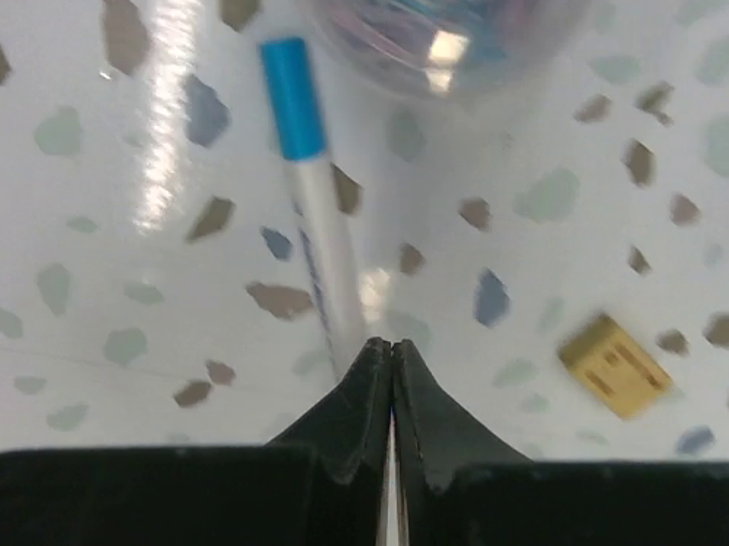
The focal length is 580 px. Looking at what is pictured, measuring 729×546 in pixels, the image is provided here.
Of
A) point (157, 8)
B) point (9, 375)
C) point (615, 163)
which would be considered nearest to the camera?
point (157, 8)

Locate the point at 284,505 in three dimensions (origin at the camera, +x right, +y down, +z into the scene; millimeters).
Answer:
(-4, 13, 32)

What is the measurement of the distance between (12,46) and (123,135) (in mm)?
33

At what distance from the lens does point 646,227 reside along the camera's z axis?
17.6 cm

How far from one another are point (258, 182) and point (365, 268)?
0.134ft

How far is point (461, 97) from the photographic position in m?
0.159

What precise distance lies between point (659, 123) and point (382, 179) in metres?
0.083

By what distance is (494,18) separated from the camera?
0.124 metres

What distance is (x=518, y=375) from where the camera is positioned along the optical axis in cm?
19.7

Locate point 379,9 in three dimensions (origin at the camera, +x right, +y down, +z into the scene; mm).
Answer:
(3, -56, 123)

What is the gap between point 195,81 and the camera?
155 millimetres

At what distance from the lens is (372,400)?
100mm

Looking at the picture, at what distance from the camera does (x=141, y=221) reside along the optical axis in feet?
0.557

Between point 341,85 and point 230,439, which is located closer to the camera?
point 341,85

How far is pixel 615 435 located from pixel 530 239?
0.294 ft

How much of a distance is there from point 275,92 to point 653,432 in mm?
180

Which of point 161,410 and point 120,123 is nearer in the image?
point 120,123

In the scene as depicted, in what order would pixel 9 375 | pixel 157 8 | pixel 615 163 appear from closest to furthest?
pixel 157 8 < pixel 615 163 < pixel 9 375

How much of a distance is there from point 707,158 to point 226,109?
0.142 metres

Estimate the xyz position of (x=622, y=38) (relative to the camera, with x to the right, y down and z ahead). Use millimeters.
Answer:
(71, -64, 154)

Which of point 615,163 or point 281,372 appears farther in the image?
point 281,372

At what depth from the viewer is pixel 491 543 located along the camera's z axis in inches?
1.17

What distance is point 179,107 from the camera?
15.8 cm
